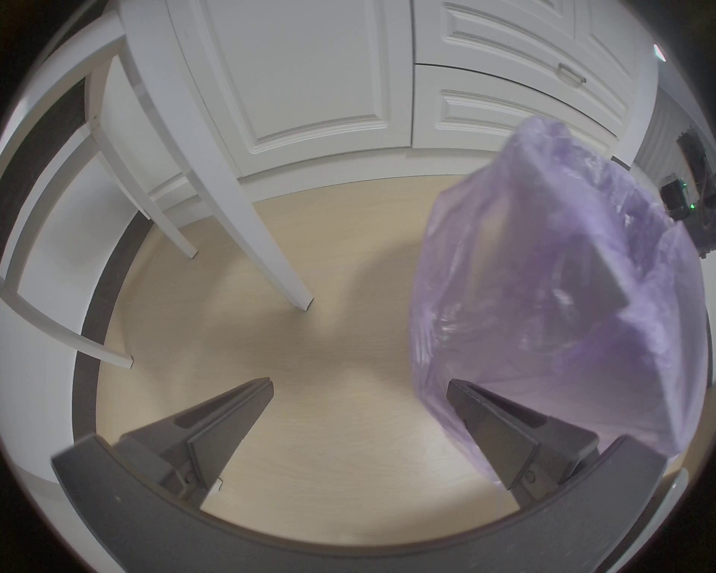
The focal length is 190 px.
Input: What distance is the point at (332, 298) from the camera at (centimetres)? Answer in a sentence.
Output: From where the picture was taken, the point at (332, 298) is about 30.7 cm away.
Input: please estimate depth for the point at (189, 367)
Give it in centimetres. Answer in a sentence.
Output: The camera sees the point at (189, 367) at a depth of 26.9 cm.
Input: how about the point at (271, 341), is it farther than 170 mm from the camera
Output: yes
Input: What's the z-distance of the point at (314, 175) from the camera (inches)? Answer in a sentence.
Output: The range from the camera to the point at (314, 175) is 16.9 in.
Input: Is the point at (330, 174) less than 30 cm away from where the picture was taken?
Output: no
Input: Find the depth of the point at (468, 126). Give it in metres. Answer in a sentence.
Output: In camera coordinates, the point at (468, 126) has a depth of 0.316 m.
